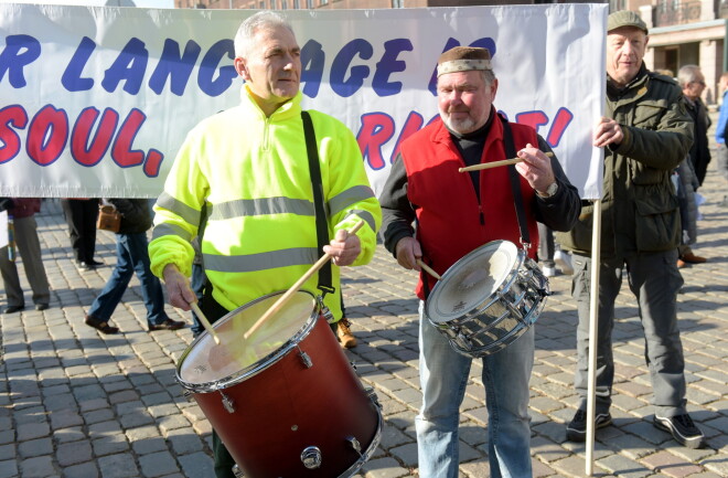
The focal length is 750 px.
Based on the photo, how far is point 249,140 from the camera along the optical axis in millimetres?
2912

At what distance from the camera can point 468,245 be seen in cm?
305

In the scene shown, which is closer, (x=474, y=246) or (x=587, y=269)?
(x=474, y=246)

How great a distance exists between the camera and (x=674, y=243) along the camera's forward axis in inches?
152

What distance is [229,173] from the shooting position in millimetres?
2887

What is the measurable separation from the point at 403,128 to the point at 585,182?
104 centimetres

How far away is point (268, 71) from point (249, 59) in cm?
10

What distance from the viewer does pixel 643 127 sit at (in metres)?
3.77

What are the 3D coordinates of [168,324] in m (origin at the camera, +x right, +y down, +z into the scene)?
(-1.73, 0.75, 6.65)

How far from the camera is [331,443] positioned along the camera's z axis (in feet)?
8.50

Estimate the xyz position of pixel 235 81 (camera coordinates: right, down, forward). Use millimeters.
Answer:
(-719, -883, 4219)

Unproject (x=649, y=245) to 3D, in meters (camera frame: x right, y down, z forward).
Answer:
(1.43, 0.03, 3.79)

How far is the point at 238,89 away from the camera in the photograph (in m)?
4.23

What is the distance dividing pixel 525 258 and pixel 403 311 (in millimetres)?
4184

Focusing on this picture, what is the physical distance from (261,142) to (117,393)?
2.92 m

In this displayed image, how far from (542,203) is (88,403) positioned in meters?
3.41

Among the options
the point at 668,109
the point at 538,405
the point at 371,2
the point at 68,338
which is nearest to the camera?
the point at 668,109

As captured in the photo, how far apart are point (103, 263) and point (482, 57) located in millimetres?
8157

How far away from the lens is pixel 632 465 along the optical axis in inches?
147

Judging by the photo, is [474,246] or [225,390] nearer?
[225,390]

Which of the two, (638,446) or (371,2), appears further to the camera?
(371,2)

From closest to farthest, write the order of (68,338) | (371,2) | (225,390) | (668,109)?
(225,390) < (668,109) < (68,338) < (371,2)

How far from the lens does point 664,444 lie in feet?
12.9
